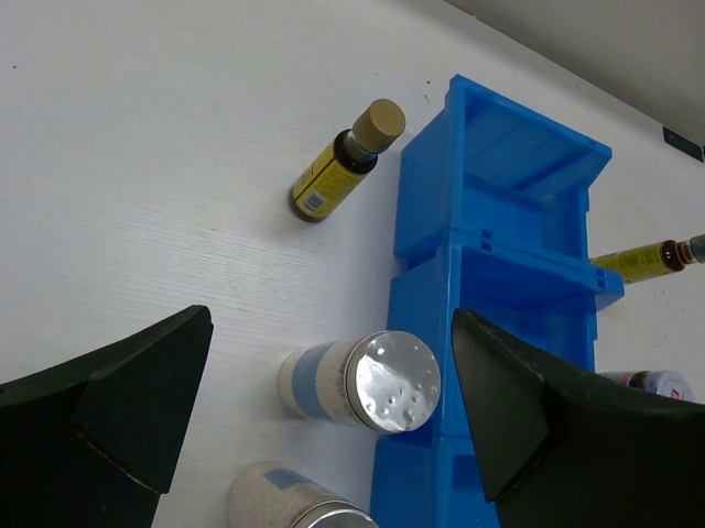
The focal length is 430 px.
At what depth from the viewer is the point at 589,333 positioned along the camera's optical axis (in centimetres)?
45.6

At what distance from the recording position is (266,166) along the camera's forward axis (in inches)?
16.07

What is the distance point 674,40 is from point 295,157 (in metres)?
0.587

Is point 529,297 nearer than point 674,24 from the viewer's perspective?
Yes

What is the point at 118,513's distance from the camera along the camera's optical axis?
0.303 ft

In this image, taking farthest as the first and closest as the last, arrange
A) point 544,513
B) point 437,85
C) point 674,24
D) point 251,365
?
point 674,24 > point 437,85 > point 251,365 > point 544,513

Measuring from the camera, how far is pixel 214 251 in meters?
0.369

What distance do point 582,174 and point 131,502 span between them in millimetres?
536

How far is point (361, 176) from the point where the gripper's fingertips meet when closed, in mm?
202

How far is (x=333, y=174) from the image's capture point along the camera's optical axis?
333 mm

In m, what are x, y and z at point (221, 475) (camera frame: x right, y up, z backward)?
(-0.094, -0.160, -0.330)

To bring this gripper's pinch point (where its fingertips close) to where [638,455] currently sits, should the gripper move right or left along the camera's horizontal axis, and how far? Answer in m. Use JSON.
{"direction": "right", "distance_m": 0.042}

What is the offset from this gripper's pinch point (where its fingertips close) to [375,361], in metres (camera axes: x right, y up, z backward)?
(0.023, -0.035, -0.092)

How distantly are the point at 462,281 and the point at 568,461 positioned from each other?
0.356m

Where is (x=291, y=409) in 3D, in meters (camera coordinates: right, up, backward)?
(-0.044, -0.119, -0.362)

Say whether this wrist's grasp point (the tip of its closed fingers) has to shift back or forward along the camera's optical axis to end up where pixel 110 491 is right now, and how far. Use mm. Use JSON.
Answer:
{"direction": "back", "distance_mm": 60}

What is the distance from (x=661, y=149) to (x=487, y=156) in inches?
17.40

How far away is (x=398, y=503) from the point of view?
1.083ft

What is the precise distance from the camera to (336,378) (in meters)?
0.252

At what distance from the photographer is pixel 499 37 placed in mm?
603

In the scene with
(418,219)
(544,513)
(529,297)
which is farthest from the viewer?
(529,297)

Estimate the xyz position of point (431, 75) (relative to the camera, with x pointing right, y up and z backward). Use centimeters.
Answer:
(10.7, 23.7, -52.9)

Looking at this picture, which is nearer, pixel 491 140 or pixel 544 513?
pixel 544 513

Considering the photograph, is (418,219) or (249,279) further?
(418,219)

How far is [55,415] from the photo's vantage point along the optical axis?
0.072 m

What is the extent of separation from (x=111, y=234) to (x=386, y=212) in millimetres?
256

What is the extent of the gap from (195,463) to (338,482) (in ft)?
0.393
